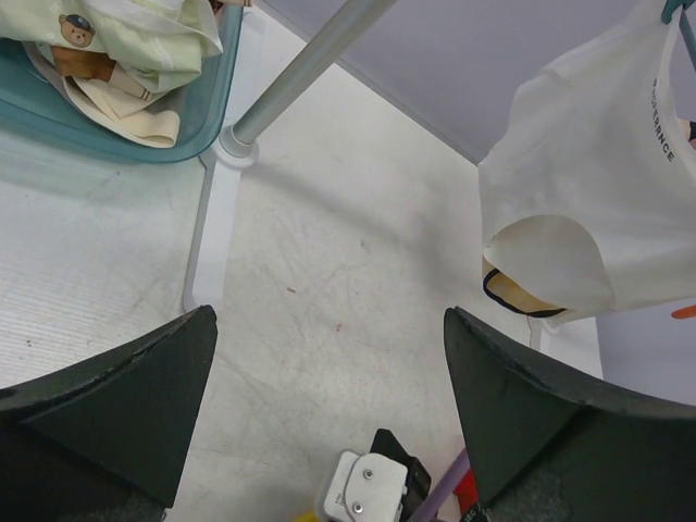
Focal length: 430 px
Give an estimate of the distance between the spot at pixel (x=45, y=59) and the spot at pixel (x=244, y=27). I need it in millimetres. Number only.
237
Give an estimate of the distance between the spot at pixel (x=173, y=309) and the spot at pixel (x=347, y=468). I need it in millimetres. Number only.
214
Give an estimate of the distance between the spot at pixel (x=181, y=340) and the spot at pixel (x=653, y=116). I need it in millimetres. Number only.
392
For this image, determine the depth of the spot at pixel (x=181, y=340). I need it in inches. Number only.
4.6
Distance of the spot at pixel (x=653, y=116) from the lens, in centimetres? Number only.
33.9
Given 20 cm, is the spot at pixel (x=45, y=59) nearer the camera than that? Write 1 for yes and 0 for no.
0
